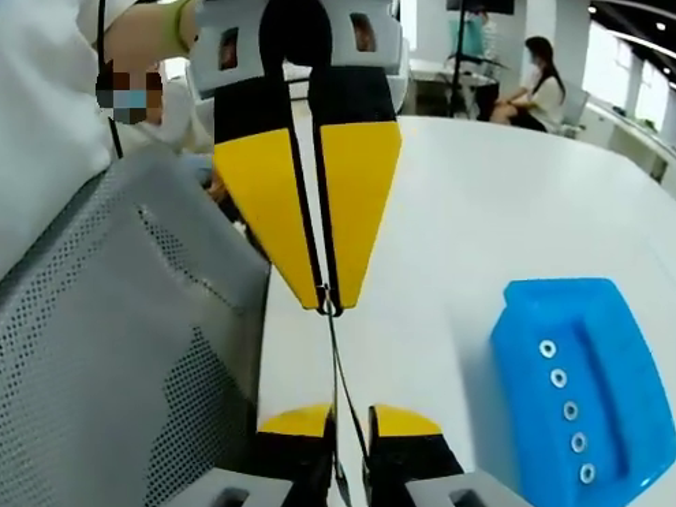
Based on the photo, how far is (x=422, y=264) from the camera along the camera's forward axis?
0.842 feet

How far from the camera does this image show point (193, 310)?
188 millimetres

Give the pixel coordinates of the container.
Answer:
[619, 327]

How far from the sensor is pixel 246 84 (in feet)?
0.236

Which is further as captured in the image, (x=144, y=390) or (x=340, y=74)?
(x=144, y=390)

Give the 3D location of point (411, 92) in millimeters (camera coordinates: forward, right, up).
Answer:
(2329, 670, 1513)

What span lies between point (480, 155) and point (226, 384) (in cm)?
50.9

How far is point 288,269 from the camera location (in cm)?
7.2

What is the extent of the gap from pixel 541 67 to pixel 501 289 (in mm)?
2093

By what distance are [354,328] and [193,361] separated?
121mm

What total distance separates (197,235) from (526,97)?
2.161 meters

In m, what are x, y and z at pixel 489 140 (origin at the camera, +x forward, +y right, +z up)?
(0.520, 0.320, 0.246)

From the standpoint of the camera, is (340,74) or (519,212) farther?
(519,212)

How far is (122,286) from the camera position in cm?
14.4

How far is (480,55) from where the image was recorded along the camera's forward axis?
123.4cm

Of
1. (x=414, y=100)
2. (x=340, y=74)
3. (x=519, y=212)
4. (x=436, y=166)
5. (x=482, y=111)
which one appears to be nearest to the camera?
(x=340, y=74)

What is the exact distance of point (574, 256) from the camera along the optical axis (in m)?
0.254

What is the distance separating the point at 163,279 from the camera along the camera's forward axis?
0.172 metres
